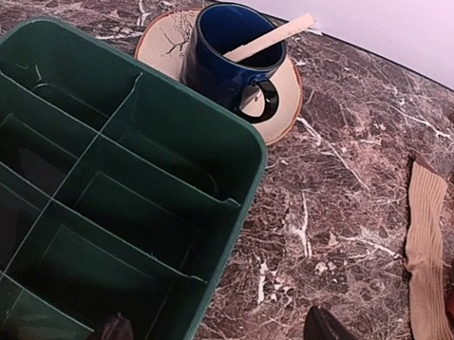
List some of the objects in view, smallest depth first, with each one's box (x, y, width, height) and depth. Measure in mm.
- wooden stick: [224, 13, 91, 50], 287 mm
- dark blue mug: [180, 3, 107, 120], 311 mm
- beige plate: [135, 9, 168, 136], 358 mm

